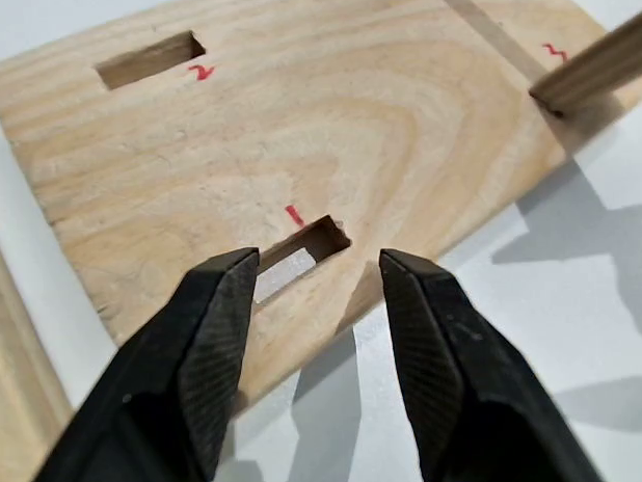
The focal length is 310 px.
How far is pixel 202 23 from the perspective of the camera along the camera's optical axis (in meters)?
0.14

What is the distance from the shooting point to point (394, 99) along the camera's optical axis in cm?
13.2

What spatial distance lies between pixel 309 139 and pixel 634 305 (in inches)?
6.43

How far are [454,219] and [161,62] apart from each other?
135mm

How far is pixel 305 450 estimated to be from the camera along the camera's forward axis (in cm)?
10.4

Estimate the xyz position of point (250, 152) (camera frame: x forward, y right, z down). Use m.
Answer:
(0.118, -0.026, -0.033)

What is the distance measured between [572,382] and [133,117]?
19.7 centimetres

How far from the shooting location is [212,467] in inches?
2.63

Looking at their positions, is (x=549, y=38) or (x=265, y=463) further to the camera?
(x=549, y=38)

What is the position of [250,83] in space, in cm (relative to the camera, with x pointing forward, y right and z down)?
(12.8, -2.8, -6.3)

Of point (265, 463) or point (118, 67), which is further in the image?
point (118, 67)

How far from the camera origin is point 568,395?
0.399 ft

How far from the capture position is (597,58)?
120 millimetres

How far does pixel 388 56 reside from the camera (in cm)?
14.0

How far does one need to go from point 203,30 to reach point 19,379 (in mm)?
146

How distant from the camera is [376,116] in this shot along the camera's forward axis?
0.422 feet

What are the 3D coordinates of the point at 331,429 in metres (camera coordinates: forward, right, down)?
(0.108, 0.004, 0.065)

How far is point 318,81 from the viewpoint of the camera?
13.2 cm

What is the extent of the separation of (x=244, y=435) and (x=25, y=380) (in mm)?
73

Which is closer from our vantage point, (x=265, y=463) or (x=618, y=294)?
(x=265, y=463)

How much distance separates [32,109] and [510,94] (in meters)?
0.19
